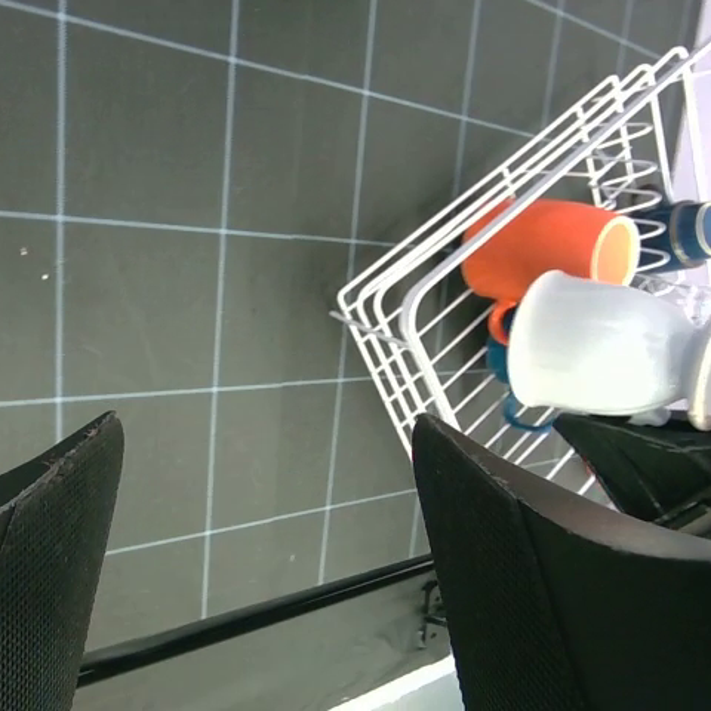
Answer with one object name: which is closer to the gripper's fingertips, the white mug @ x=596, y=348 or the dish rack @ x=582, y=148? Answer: the white mug
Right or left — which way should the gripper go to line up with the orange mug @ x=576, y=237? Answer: right
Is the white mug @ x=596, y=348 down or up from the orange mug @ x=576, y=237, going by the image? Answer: down
